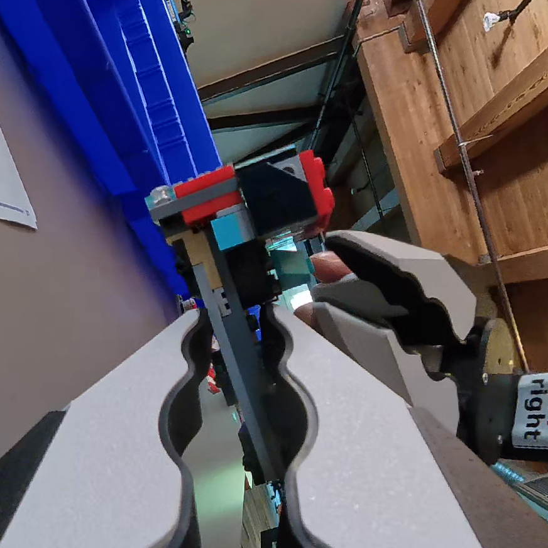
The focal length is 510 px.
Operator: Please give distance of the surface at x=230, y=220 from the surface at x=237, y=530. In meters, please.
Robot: About 0.468m.
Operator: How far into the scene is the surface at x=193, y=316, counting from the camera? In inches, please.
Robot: 4.9in or so.
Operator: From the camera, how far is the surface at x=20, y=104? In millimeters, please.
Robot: 299mm from the camera.
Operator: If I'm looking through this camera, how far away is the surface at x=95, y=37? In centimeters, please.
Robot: The surface at x=95, y=37 sits about 32.8cm away.
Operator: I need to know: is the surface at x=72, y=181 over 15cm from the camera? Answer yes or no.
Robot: Yes.
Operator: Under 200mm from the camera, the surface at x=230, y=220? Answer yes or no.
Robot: Yes.
